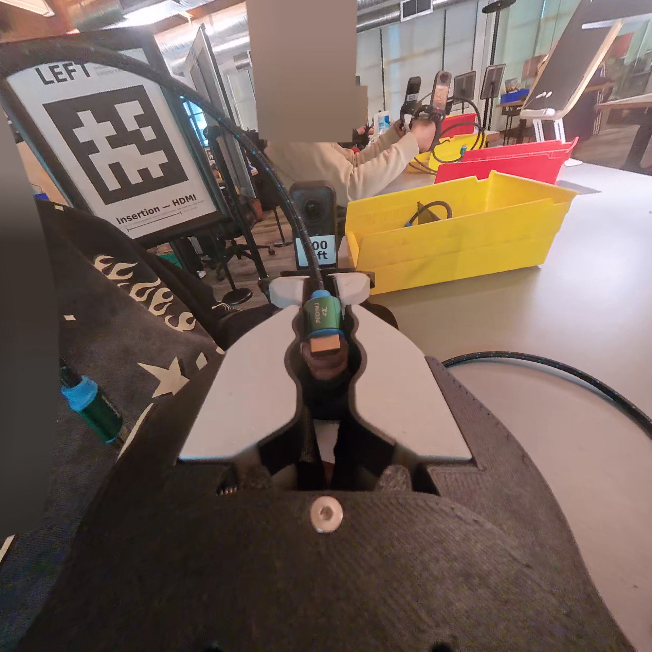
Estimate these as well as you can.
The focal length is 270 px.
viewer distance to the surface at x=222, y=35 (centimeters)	438.3
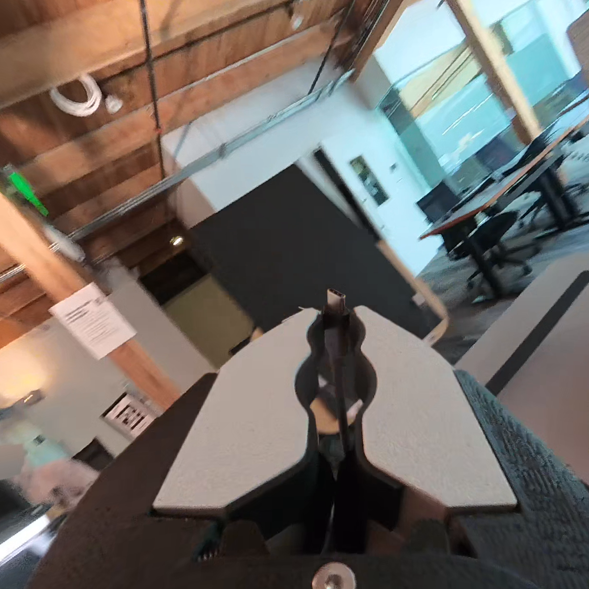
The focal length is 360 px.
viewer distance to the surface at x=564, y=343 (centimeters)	61.7
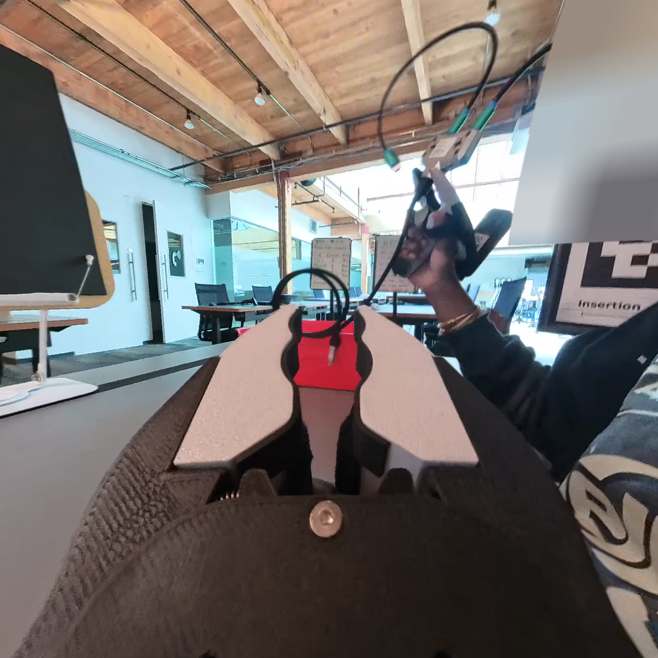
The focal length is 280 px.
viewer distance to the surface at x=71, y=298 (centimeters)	46.4
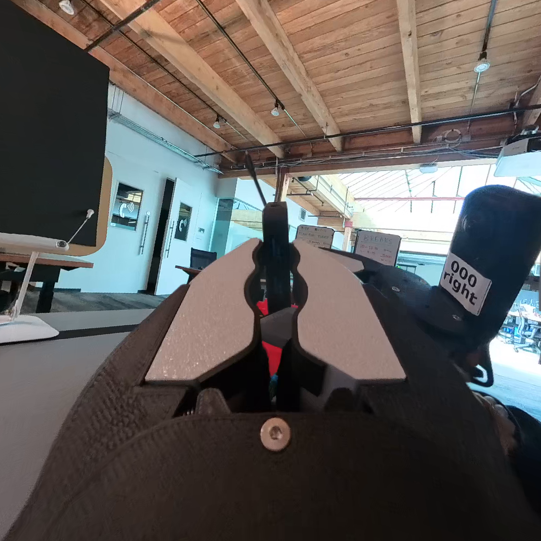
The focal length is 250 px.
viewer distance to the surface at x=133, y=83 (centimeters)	381.3
